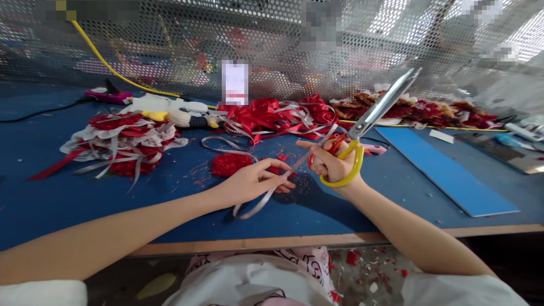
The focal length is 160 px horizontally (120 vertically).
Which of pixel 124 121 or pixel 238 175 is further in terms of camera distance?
pixel 124 121

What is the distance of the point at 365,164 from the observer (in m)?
0.410

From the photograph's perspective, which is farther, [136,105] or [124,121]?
[136,105]

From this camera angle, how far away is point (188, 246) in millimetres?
217

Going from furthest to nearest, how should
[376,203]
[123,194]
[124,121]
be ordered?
[124,121], [123,194], [376,203]

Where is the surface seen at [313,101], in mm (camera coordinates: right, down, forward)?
(138, -222, 530)

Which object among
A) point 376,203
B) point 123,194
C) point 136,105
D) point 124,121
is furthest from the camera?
point 136,105

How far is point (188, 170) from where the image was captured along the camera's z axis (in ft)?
1.058

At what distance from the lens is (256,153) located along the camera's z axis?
38.1cm

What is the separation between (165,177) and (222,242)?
0.188 metres

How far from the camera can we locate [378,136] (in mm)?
510

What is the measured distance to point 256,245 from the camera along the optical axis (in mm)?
228

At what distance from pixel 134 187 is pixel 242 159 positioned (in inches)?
7.81

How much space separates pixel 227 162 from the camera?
0.335 meters

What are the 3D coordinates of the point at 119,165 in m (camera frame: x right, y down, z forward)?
(-0.282, 0.032, 0.298)

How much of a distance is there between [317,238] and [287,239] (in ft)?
0.165

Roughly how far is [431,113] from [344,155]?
0.624 metres

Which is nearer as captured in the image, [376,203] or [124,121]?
[376,203]

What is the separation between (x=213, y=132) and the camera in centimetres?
43.3

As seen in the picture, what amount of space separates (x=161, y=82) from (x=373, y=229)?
2.607 ft

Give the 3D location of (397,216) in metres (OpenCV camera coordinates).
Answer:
(0.194, 0.130, 0.232)

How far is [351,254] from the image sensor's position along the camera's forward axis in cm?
93.6

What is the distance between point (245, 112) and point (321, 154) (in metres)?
0.255
